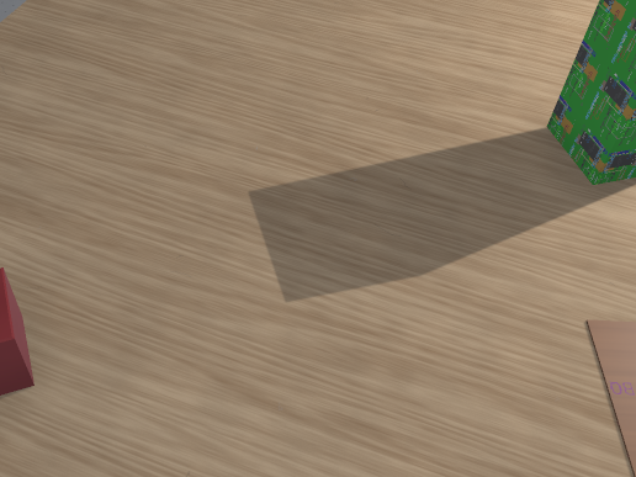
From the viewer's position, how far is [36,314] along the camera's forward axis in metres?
0.46

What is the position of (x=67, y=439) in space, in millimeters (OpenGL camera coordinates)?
(-143, -115, -402)

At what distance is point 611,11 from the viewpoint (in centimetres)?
52.4

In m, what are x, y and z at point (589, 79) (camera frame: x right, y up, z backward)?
(0.210, 0.123, -0.560)

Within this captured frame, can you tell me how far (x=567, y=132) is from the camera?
1.962 ft

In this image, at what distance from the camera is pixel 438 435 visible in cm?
42.5

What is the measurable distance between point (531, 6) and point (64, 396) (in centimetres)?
60.9

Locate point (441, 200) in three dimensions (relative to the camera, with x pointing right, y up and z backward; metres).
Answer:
(0.096, 0.030, -0.555)

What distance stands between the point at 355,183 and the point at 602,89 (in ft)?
0.65

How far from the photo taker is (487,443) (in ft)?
1.39

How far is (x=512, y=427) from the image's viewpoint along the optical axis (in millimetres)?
433

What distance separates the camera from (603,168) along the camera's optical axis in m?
0.57

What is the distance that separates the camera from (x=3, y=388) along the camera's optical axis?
0.41m

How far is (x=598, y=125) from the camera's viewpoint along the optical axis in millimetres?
560
